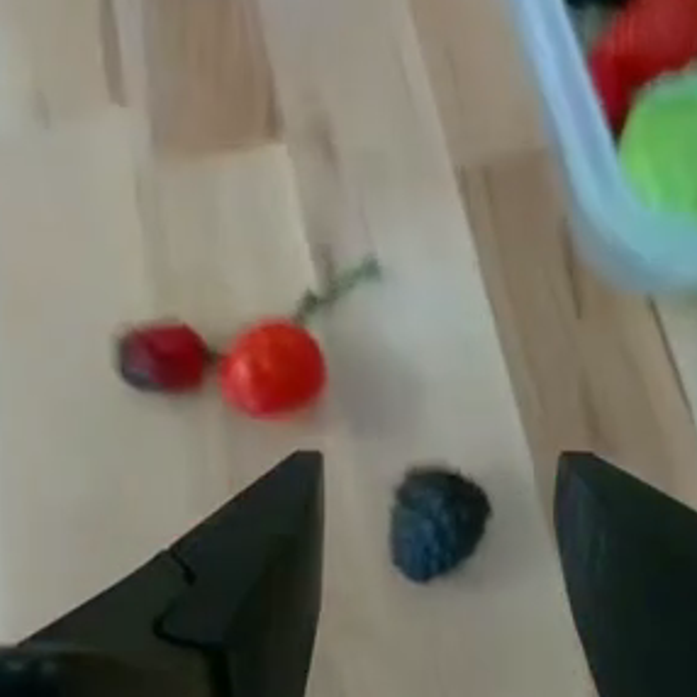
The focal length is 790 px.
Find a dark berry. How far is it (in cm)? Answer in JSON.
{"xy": [439, 522], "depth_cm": 17.5}
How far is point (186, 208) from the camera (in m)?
0.219
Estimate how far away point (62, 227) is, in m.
0.218
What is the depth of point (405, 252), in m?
0.214
